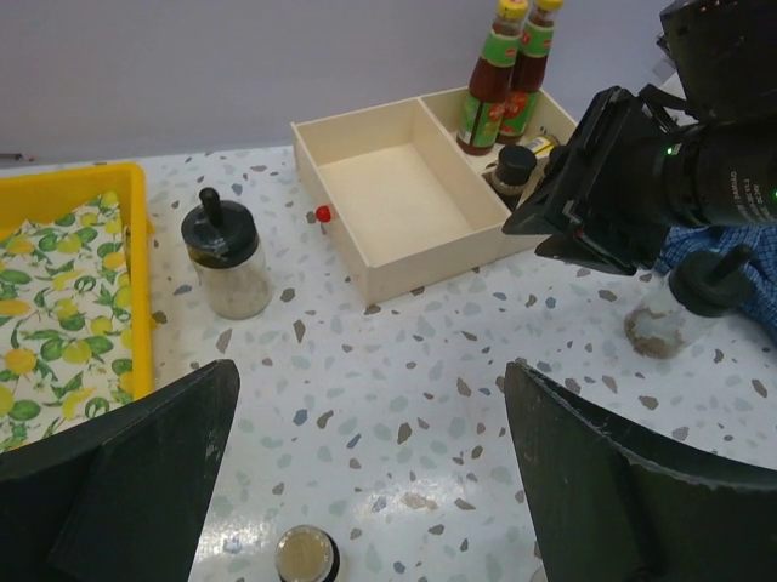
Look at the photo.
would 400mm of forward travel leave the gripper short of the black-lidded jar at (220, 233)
No.

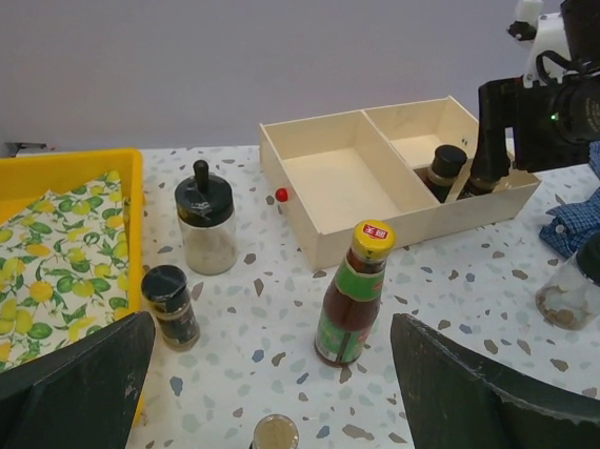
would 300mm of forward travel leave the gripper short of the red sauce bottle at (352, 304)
No.

